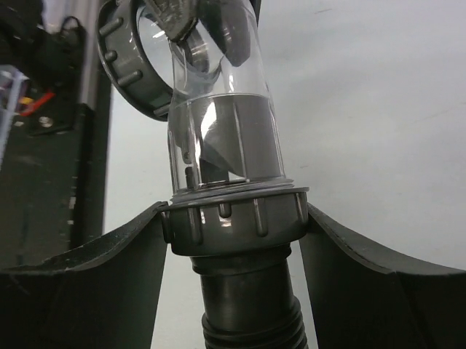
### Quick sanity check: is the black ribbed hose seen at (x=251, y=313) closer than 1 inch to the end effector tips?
no

